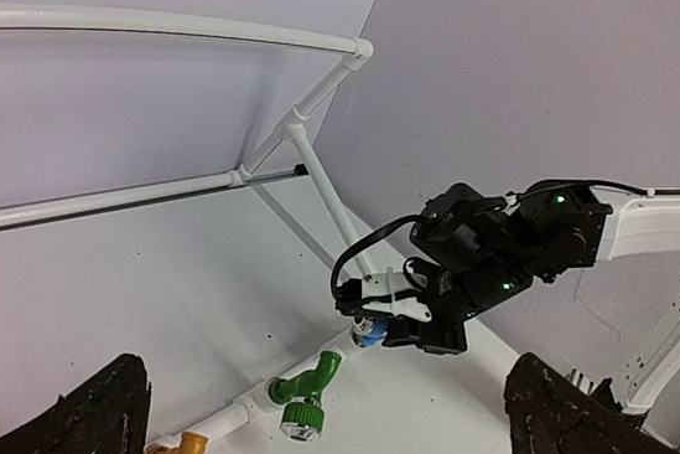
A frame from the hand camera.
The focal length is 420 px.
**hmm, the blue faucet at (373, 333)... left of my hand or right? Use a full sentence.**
Relative to the end effector, the blue faucet at (373, 333) falls on the right.

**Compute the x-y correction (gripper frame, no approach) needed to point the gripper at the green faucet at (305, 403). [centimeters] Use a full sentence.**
In the gripper frame, pointing the fingers straight at the green faucet at (305, 403) calls for a shift of 2.4 centimeters to the left and 25.3 centimeters down.

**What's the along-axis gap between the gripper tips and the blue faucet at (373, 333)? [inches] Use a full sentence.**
The approach-axis offset between the TCP and the blue faucet at (373, 333) is 10.8 inches.

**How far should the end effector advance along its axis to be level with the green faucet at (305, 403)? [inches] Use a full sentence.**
The green faucet at (305, 403) lies ahead of the gripper tips, along the gripper axis, by 6.0 inches.

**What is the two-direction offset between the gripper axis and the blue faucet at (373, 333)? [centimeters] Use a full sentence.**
The in-plane displacement from the gripper axis to the blue faucet at (373, 333) amounts to 4.8 centimeters to the right and 28.8 centimeters down.

